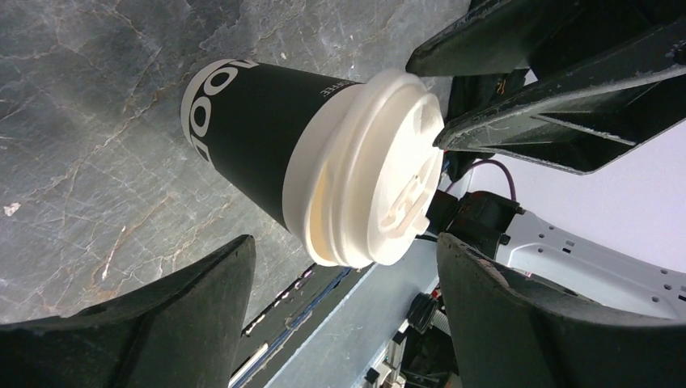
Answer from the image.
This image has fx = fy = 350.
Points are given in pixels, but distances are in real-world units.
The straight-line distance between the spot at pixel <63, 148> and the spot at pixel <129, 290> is 97 mm.
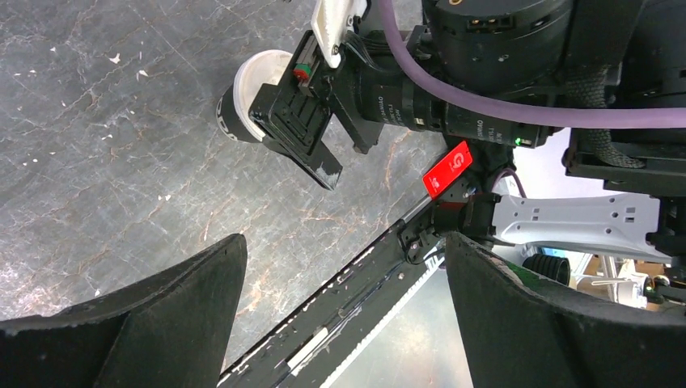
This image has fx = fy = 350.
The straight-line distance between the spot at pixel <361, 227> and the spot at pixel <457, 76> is 399 mm.
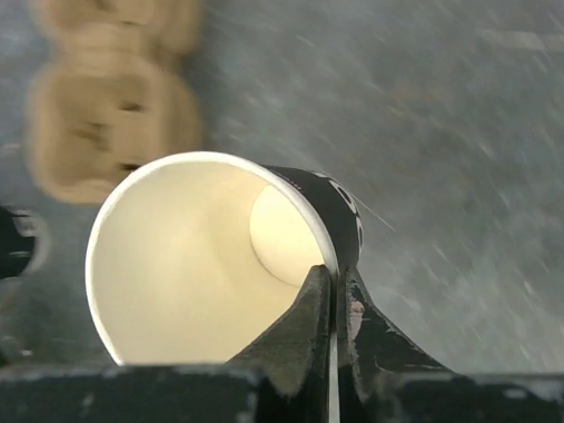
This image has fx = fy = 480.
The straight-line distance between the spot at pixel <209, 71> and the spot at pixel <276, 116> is 71 mm.
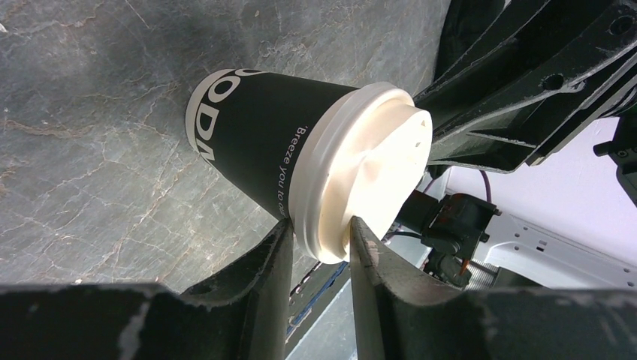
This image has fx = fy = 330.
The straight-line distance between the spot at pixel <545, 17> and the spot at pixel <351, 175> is 151 mm.
